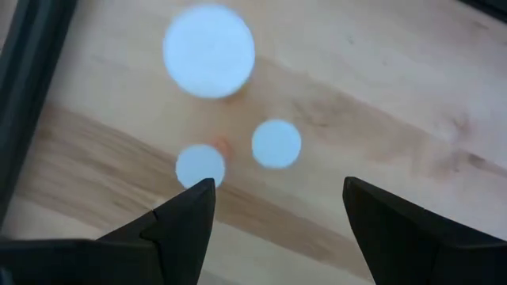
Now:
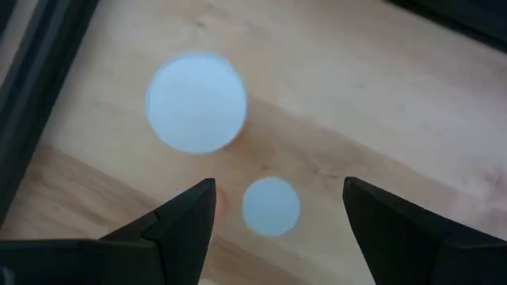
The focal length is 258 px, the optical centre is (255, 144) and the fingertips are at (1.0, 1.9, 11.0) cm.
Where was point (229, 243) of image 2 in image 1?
[233, 187]
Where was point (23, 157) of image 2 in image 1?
[31, 116]
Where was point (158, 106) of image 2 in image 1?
[175, 53]
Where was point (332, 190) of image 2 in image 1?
[324, 137]
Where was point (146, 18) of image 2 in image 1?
out of view
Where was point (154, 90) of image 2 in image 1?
[171, 39]
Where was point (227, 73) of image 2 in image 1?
[239, 22]
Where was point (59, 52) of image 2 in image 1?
[59, 6]
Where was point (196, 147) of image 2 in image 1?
[210, 90]
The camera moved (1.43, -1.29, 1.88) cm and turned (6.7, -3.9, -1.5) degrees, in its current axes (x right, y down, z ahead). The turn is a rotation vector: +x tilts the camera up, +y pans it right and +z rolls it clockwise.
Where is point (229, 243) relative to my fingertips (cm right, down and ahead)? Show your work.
Same point in image 1: (233, 187)
Lens distortion: small
With the camera's turn undone = (233, 187) rotated by (-6.7, 3.9, 1.5) degrees = (249, 218)
Shift in y = 218 - 243 = -25 px
Pixels from centre = 218 - 144 = 74 px
Depth = (focal length * move down - pixels from centre * move ahead) / shift = (258 * (-1.29) - 74 * 1.88) / (-25) = (-332.82 - 139.12) / (-25) = -471.94 / (-25) = 18.9 cm
Right of the camera = (x - centre x) * depth / focal length = (229 - 255) * 18.9 / 258 = -1.9 cm
Down from the camera = (y - centre y) * depth / focal length = (243 - 144) * 18.9 / 258 = 7.3 cm
Offset = (right, down, depth) - fingertips = (-1.9, 7.3, 18.9) - (1.0, 1.9, 11.0) = (-2.9, 5.4, 7.9) cm
Between the fingers? no
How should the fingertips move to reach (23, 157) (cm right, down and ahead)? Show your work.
Same point in image 1: (31, 116)
Lens distortion: small
With the camera's turn undone = (31, 116) rotated by (-6.7, 3.9, 1.5) degrees = (62, 142)
Shift in x = 62 - 23 = 39 px
Pixels from centre = 62 - 255 = -193 px
Depth = (focal length * move right - pixels from centre * move ahead) / shift = (258 * 1.43 - (-193) * 1.88) / 39 = (368.94 - (-362.84)) / 39 = 731.78 / 39 = 18.8 cm
Right of the camera: about -17.2 cm
Down from the camera: about 1.0 cm
Offset = (right, down, depth) - fingertips = (-17.2, 1.0, 18.8) - (1.0, 1.9, 11.0) = (-18.2, -0.9, 7.8) cm
Between the fingers? no
